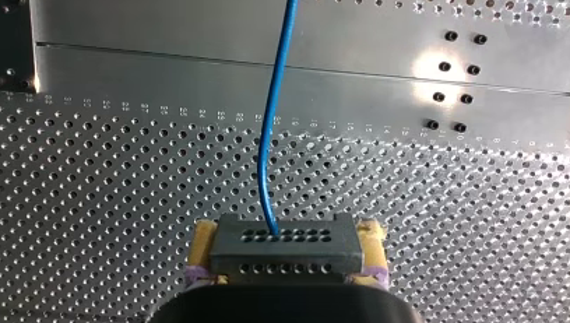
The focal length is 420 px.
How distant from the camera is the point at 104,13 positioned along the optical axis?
0.418m

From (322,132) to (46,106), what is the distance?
0.952 feet

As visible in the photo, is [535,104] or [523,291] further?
[523,291]

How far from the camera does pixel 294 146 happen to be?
462mm

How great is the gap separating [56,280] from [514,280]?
0.551 meters

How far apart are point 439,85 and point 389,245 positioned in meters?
0.188

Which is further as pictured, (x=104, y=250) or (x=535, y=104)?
(x=104, y=250)

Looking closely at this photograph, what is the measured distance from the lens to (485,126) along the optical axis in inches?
17.96

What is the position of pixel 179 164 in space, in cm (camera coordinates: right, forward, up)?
(-11.6, 46.2, -0.3)

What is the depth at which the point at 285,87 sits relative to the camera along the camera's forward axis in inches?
17.35

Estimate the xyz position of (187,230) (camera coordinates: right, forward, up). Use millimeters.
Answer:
(-113, 487, -80)

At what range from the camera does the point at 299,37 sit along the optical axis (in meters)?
0.427

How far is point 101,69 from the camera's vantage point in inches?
17.04

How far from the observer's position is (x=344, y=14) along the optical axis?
42.2 cm

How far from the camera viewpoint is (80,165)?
46.0 cm

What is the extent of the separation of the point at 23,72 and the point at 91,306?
0.922 ft

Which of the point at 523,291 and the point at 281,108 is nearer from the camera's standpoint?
the point at 281,108
